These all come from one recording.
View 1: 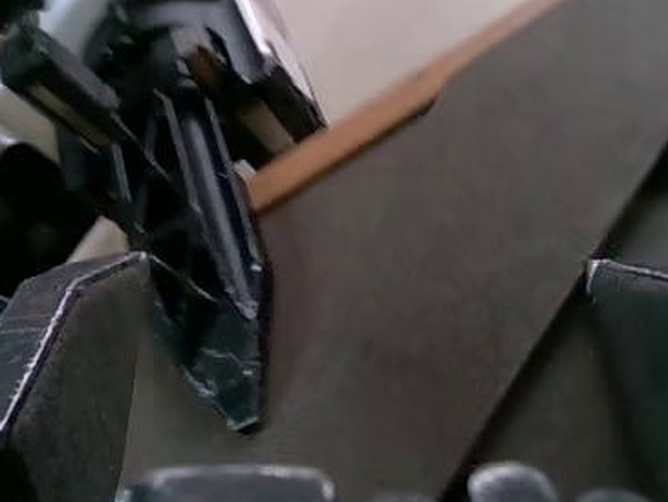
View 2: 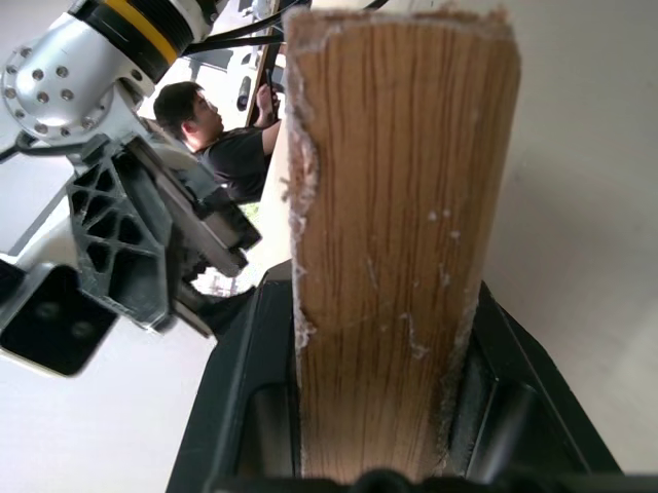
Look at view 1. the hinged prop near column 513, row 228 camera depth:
117mm
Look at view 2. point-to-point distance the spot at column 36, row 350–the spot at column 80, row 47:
143mm
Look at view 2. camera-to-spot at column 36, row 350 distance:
155mm
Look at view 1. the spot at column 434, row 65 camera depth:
152mm
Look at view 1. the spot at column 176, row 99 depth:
144mm
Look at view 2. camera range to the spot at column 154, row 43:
210mm
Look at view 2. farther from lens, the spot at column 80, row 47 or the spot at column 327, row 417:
The spot at column 80, row 47
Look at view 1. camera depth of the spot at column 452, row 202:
127mm
